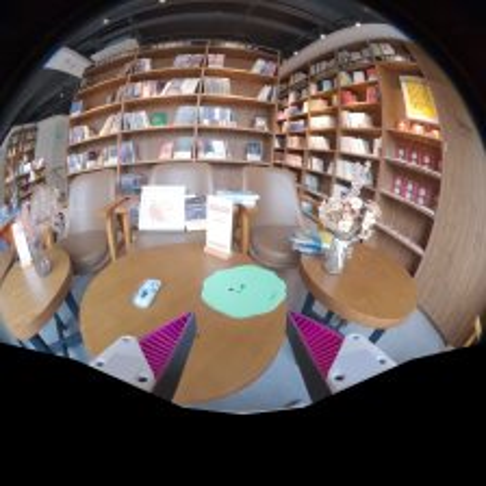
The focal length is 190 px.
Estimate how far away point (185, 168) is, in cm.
118.6
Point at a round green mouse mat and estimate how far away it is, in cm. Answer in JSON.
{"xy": [244, 289], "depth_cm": 54.0}
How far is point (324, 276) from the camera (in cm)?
63.6
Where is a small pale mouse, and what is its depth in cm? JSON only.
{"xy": [146, 291], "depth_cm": 45.6}
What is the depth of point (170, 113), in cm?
175.9
